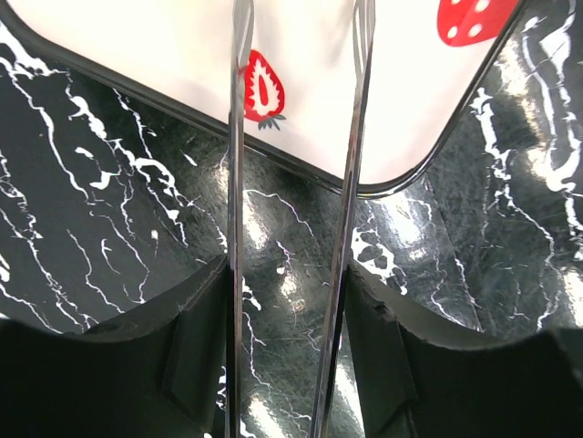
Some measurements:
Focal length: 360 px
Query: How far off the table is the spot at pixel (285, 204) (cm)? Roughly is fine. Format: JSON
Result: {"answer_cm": 0}
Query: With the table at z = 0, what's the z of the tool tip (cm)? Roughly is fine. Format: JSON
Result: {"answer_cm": 9}
